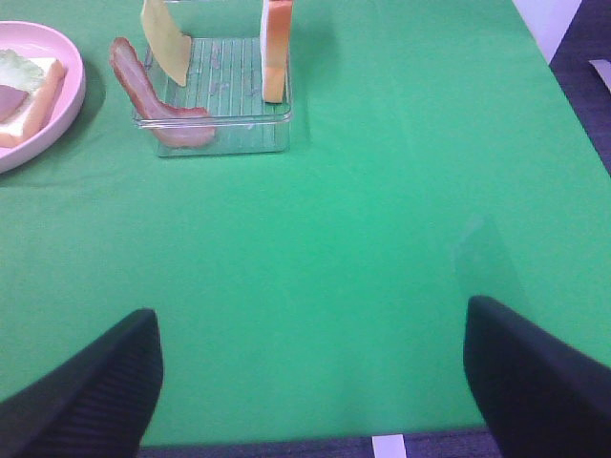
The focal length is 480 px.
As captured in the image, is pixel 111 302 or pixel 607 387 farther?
pixel 111 302

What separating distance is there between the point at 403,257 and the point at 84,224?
0.262m

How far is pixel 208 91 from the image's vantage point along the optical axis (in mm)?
485

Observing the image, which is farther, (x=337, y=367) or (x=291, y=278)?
(x=291, y=278)

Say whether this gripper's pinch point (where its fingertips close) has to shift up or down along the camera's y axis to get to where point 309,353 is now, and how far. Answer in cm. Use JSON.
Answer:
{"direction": "down", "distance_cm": 6.9}

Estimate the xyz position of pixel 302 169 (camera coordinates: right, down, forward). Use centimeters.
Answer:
(-0.3, -3.8, 43.1)

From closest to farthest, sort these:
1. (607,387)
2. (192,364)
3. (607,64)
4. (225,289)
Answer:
(607,387) < (192,364) < (225,289) < (607,64)

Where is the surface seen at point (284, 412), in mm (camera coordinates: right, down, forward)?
(-14, 132, 315)

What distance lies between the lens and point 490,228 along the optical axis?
15.54 inches

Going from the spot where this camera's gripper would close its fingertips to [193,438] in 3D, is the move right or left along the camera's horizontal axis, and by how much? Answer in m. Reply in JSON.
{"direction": "left", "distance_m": 0.071}

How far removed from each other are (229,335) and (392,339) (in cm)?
11.7

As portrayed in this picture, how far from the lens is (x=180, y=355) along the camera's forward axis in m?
0.336

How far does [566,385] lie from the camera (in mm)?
79

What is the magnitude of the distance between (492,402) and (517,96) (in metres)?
0.442

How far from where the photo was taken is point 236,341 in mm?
341

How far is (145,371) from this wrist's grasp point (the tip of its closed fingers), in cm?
3.8

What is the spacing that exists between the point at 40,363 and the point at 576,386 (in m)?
0.349

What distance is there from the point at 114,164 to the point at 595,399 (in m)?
0.426

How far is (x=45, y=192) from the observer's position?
1.361ft

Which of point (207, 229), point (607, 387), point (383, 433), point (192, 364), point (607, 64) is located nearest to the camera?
point (607, 387)

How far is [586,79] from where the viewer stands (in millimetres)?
1655

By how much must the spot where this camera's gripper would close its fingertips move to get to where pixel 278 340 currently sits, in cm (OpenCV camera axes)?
(-2.0, 6.1, 22.1)

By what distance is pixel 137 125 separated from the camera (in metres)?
0.399

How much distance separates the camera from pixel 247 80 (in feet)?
1.625

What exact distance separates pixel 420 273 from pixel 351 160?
12.4 cm

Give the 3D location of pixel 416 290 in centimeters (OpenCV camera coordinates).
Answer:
(8.5, 6.0, 36.3)

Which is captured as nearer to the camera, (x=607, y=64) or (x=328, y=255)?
(x=328, y=255)
